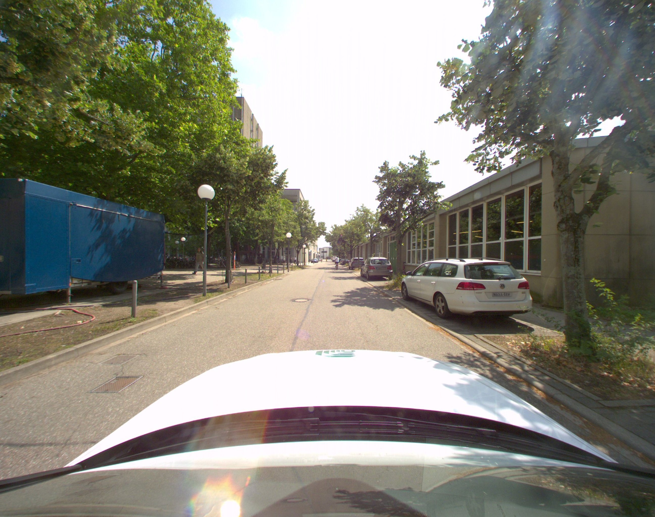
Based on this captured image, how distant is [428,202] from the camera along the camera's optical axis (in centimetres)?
1123

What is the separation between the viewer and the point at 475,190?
10.8 metres

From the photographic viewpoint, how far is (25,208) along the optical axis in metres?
5.57

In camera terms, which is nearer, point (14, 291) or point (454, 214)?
point (14, 291)

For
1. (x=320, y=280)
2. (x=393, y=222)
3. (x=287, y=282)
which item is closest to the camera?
(x=393, y=222)

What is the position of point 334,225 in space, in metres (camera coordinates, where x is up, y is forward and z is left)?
(5.18, 40.60, -0.48)

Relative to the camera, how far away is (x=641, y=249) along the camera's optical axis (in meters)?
7.01

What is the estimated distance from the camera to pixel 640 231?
23.1 feet

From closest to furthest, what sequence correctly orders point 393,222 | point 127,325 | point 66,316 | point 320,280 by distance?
point 127,325, point 66,316, point 393,222, point 320,280

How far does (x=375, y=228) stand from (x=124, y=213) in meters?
16.8

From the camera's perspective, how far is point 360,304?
791cm

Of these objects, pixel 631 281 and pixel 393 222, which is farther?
pixel 393 222

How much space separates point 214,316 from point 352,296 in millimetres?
5075

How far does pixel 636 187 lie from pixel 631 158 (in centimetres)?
451

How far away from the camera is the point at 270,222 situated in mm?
20570

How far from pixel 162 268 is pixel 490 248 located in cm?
1395

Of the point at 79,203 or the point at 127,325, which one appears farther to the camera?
the point at 79,203

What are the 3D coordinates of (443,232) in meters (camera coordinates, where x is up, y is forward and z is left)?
(1.44, 14.66, -6.67)

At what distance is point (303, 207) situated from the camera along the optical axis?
39.0 m

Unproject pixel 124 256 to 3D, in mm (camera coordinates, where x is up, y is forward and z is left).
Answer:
(22, 8258, 6985)

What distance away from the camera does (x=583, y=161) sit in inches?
135

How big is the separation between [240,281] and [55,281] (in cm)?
826

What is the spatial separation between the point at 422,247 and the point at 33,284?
19.0 m
